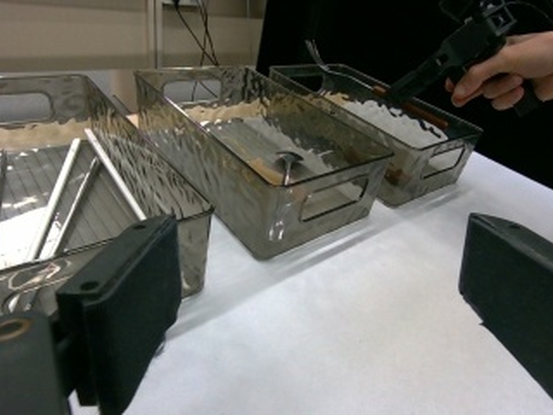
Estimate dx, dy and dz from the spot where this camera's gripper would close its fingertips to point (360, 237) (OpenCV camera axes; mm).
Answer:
(69, 22, 254)

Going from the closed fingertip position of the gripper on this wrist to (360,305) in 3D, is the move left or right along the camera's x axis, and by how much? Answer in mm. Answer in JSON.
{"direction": "right", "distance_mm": 53}

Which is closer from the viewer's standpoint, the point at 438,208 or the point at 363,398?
the point at 363,398

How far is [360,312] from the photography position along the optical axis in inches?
11.41

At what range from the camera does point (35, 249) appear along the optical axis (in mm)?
284

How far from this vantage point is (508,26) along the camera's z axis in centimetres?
34.6

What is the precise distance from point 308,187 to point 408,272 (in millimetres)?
128

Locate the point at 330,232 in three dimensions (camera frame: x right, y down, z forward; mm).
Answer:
(54, 25, 365)

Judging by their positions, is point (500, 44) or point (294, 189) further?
point (500, 44)

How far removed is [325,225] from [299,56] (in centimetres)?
102.3

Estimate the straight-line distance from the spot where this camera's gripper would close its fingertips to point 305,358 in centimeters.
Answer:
16.6

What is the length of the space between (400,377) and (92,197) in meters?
0.296

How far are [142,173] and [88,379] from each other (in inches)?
10.87

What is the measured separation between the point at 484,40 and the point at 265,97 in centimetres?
25.9

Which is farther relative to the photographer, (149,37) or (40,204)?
(149,37)

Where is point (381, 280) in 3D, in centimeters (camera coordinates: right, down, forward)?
(9.1, 6.4, 32.2)

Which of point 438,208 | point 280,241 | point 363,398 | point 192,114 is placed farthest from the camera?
point 192,114

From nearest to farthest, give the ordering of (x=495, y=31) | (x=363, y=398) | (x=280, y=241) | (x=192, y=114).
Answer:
(x=363, y=398) < (x=280, y=241) < (x=495, y=31) < (x=192, y=114)

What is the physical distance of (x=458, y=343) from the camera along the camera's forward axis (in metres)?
0.279

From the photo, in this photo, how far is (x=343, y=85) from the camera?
1.999 feet

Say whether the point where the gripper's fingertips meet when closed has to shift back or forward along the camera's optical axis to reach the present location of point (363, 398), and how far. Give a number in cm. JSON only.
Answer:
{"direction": "forward", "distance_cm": 12.0}

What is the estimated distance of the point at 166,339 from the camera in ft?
0.808

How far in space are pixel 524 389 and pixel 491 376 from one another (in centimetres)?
2.3

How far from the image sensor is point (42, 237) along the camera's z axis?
0.967 feet

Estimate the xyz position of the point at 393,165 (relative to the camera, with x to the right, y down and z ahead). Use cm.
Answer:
(12.7, -4.6, 40.2)

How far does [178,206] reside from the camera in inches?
11.22

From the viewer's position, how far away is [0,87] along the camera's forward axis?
35.1 centimetres
